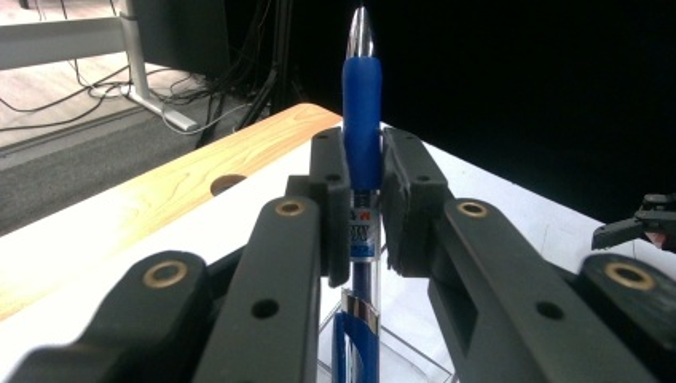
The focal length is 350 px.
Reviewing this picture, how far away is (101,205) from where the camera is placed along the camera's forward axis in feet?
1.081

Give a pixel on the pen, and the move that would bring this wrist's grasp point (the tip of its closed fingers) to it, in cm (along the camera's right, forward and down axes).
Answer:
(362,130), offset (0.2, -0.8, -1.3)

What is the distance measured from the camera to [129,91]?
1633 mm

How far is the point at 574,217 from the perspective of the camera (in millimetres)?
430

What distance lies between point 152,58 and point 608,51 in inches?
67.15

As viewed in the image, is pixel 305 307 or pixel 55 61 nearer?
pixel 305 307

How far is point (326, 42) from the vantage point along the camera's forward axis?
50.49 inches

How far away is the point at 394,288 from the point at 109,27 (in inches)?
64.37

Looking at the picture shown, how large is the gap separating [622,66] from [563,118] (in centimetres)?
13.7

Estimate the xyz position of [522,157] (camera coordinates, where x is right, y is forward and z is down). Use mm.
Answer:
(452, 847, -85)

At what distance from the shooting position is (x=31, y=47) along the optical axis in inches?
47.07

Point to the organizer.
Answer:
(399, 361)

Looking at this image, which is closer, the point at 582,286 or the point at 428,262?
the point at 582,286

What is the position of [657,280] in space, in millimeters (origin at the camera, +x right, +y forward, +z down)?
(58, 62, 16)

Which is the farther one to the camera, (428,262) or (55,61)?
(55,61)

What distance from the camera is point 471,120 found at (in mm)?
880

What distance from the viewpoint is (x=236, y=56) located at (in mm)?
1616

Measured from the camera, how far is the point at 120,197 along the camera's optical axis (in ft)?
1.124

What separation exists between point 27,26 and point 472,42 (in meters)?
1.431
